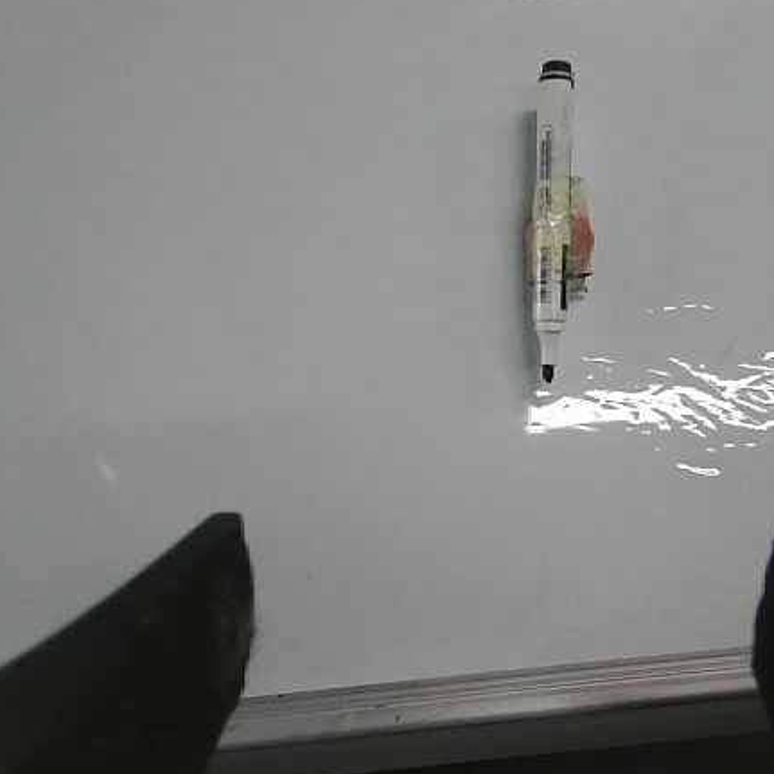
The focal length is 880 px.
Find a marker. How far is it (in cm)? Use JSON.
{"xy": [550, 237], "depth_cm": 37.2}
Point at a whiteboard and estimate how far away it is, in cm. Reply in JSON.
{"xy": [234, 158], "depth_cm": 39.3}
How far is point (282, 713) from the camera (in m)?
0.367
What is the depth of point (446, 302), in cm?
39.1
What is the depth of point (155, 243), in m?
0.387
